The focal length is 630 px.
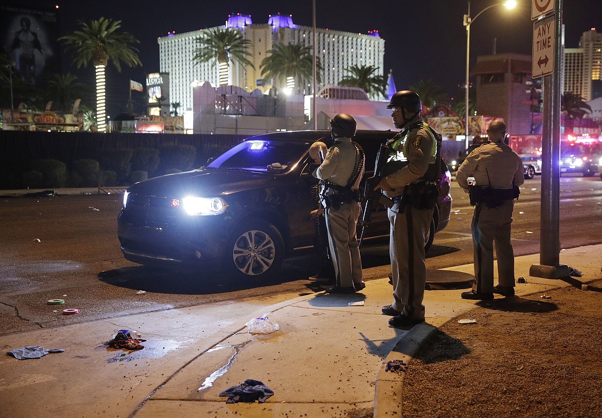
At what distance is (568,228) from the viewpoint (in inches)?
542

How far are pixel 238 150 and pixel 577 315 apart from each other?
17.1 feet

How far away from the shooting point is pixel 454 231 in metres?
13.1

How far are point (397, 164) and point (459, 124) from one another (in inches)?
2590

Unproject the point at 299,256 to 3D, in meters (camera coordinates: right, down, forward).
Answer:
(-0.03, 0.66, 8.81)

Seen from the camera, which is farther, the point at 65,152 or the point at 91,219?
the point at 65,152

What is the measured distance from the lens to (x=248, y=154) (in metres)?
9.04

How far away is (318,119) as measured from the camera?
2281 inches

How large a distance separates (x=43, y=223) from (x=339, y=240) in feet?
29.8

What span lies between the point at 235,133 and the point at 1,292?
50.8 metres

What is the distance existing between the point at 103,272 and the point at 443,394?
19.7ft

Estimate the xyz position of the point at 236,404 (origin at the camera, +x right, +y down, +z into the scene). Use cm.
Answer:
(-41, 124, 399)

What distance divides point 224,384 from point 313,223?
4.13 m

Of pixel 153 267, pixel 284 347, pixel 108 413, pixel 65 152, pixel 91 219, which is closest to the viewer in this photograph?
pixel 108 413

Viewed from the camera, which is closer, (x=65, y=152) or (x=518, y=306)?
(x=518, y=306)

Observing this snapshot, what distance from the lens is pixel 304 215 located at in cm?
823

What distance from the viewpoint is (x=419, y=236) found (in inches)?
214

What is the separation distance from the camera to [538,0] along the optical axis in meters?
7.83

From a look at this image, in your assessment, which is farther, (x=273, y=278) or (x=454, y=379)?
(x=273, y=278)

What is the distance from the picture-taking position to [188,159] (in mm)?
35531

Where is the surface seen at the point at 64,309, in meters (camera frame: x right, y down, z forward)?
(-2.51, 1.07, 6.69)

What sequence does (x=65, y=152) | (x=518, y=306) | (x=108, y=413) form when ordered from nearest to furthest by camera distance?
(x=108, y=413) < (x=518, y=306) < (x=65, y=152)

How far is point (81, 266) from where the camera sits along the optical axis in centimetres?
911
